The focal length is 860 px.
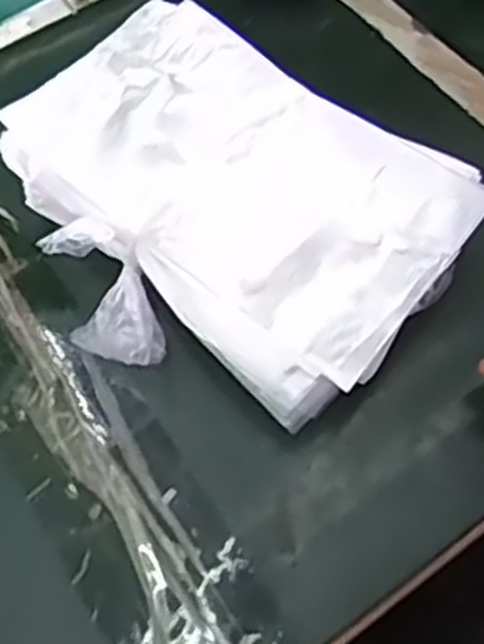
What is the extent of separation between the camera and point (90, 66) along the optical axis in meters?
0.486

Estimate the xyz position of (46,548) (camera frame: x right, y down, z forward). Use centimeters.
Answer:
(-9.6, 10.9, 43.1)

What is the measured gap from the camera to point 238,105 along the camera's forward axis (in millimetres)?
467

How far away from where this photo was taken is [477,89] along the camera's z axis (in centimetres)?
53.5

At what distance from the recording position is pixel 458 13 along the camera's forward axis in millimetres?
599

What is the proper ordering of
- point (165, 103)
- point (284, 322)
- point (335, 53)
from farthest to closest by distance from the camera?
point (335, 53) → point (165, 103) → point (284, 322)

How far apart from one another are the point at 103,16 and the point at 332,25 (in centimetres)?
15.4

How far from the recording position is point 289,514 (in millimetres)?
430

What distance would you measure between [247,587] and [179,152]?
0.713ft

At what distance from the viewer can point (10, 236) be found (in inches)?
19.58

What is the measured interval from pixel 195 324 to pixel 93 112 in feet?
0.463

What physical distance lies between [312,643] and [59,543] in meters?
0.128

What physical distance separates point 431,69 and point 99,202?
242 mm

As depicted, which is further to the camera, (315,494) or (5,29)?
(5,29)

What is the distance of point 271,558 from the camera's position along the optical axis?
422 mm

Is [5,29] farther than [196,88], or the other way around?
[5,29]

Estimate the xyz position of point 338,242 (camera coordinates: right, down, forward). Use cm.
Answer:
(4.8, -4.1, 43.4)

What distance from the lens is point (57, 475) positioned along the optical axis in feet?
1.462

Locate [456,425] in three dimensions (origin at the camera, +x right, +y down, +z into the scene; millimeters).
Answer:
(108, 51, 452)

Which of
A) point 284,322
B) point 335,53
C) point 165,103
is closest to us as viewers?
point 284,322

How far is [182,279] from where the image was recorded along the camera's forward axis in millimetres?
431

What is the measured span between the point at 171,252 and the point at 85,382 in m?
0.086

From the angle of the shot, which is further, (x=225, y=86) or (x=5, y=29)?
(x=5, y=29)
